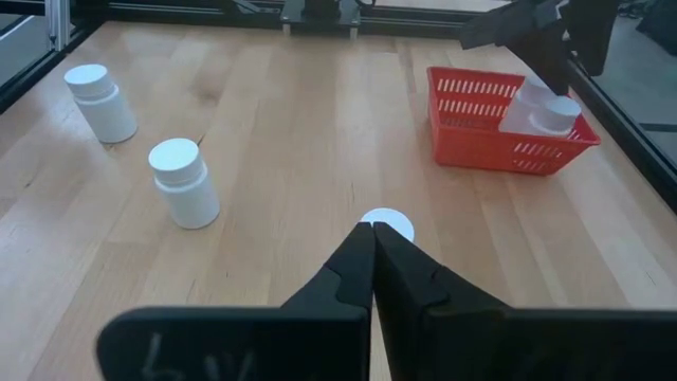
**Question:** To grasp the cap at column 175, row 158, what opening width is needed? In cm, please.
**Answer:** Around 3 cm.

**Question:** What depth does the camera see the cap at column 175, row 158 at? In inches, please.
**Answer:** Around 10 in.

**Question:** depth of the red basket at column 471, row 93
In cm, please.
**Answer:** Around 40 cm.

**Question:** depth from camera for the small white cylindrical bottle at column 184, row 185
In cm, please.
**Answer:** Around 26 cm.

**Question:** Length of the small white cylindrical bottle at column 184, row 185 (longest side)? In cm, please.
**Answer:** Around 8 cm.

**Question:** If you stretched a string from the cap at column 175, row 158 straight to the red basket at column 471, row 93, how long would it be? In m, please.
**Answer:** Around 0.33 m.

